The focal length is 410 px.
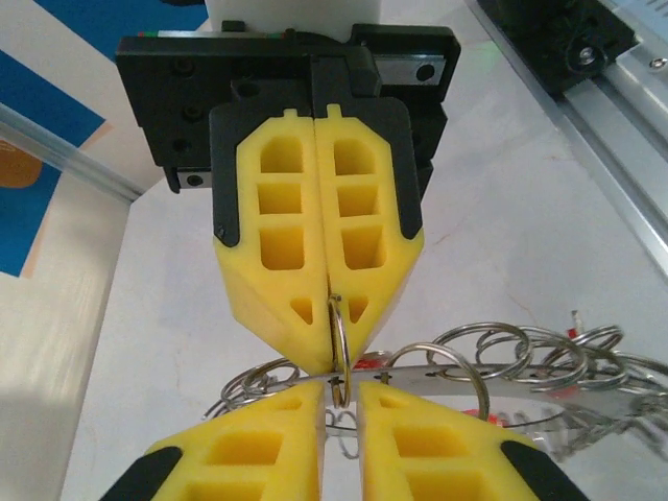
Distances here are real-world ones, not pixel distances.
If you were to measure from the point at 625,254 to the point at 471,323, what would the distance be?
108 mm

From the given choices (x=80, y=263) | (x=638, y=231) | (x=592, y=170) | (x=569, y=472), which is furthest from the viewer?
(x=80, y=263)

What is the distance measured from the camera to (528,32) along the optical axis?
14.64 inches

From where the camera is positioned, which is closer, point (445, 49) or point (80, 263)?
point (445, 49)

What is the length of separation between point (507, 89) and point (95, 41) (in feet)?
2.10

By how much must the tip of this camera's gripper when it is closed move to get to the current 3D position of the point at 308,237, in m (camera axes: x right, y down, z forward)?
(-0.008, -0.038, 0.003)

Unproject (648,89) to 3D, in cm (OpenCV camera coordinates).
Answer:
(22.8, -11.7, 29.5)

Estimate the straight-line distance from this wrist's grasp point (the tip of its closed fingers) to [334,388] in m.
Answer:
0.004

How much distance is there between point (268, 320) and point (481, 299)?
0.24 metres

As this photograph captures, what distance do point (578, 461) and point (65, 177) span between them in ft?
2.96

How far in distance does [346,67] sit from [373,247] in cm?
5.1

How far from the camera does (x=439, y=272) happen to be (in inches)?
13.18

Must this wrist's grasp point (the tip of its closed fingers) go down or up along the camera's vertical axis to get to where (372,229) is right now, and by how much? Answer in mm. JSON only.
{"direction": "up", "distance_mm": 40}

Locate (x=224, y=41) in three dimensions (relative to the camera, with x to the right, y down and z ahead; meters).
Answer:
(-0.031, -0.059, 0.115)

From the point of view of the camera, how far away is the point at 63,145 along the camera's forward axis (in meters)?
0.78

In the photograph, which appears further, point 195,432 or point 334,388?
point 334,388

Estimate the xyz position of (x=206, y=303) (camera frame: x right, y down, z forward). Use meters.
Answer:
(-0.162, 0.067, 0.519)

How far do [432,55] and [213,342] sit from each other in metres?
0.42

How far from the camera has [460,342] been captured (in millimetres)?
300

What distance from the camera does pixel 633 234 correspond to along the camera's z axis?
0.26 m

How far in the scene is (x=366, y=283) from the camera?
3.78 inches

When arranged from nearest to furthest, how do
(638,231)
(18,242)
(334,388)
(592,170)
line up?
(334,388) → (638,231) → (592,170) → (18,242)

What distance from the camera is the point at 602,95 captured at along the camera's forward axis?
0.32 metres

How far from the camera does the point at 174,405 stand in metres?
0.47

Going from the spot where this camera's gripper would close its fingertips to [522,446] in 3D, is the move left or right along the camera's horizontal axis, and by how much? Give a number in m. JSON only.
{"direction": "right", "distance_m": 0.027}

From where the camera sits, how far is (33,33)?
637mm
